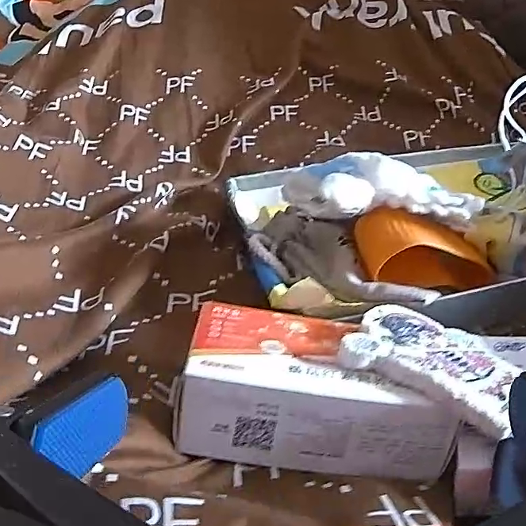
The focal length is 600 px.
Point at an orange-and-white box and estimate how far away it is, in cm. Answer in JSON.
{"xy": [264, 394], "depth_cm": 24.8}
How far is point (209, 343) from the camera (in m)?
0.270
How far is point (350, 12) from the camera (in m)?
0.788
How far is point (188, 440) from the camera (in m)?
0.253
